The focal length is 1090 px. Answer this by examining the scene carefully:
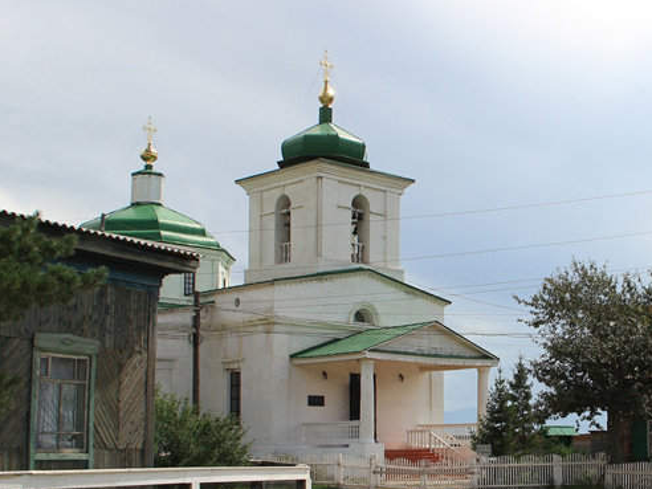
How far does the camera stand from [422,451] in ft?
111

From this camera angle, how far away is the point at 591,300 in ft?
91.2

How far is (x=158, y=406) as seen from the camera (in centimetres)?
2092

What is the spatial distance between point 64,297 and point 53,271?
0.89ft

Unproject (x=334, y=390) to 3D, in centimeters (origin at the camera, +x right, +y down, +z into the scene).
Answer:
(29, 495, 3685)

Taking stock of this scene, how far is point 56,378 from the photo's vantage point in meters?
14.3

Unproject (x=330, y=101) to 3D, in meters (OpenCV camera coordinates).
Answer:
(0.21, -5.35, 41.53)

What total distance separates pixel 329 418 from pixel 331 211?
24.9 feet

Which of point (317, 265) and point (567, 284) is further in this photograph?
point (317, 265)

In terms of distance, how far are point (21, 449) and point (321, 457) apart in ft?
63.3

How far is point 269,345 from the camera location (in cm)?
3585

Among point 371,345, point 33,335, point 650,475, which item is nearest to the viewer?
point 33,335

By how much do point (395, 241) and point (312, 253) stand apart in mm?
3745

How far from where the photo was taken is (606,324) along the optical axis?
2719 centimetres

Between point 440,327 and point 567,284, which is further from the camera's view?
point 440,327

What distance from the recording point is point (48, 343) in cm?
1406

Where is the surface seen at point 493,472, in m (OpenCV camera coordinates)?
(4.51, 6.14, 28.75)

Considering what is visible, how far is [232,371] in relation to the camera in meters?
37.2

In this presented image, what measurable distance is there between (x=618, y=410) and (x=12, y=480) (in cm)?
1947

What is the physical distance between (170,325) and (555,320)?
15.7 m

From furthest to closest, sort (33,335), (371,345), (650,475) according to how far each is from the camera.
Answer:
(371,345) > (650,475) > (33,335)

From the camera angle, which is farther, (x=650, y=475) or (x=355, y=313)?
(x=355, y=313)

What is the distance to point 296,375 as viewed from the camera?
35.8m
